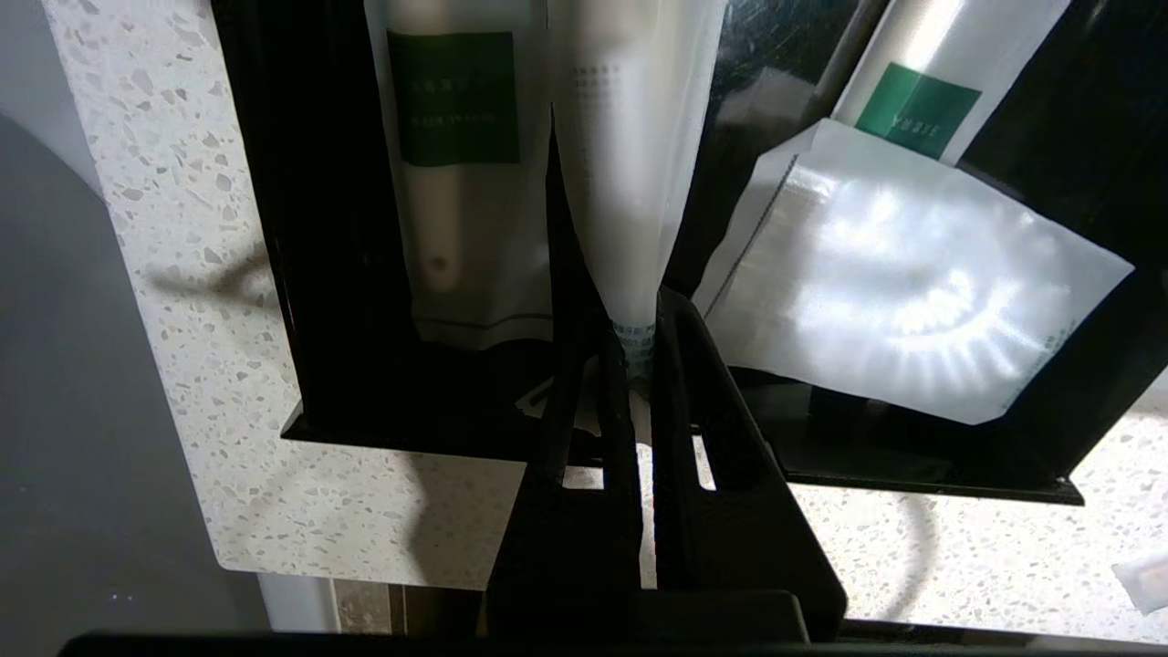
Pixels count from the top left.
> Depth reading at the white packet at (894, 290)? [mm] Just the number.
138
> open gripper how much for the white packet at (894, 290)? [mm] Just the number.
80
